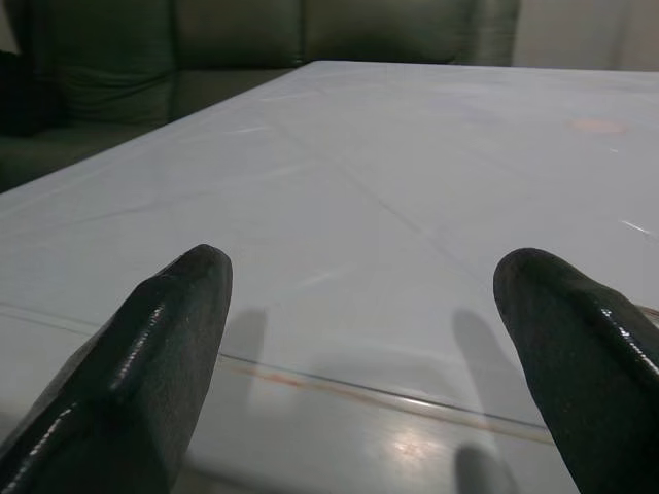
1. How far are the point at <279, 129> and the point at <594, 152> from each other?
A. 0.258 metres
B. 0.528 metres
A
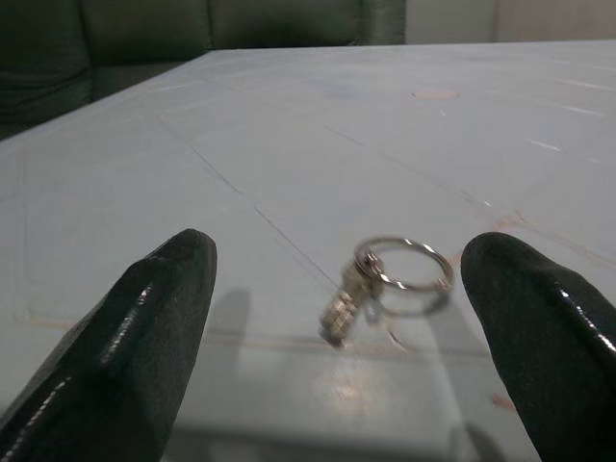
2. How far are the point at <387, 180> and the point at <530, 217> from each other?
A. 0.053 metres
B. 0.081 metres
B
